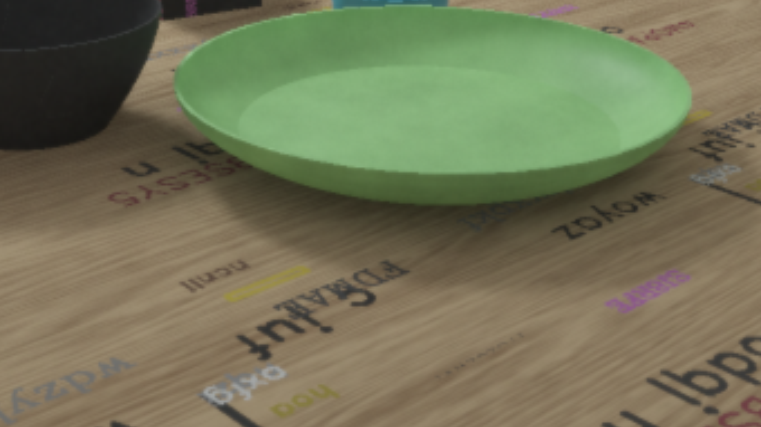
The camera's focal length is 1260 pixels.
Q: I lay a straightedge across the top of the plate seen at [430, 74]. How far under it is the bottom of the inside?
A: 0.8 inches.
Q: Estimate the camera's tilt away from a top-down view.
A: 65°.
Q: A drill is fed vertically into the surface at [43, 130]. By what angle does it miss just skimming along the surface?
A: 34°.
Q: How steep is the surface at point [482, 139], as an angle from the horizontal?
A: 0°.
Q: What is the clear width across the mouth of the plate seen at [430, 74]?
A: 7.2 inches.
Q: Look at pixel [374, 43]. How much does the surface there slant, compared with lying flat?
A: 36°.
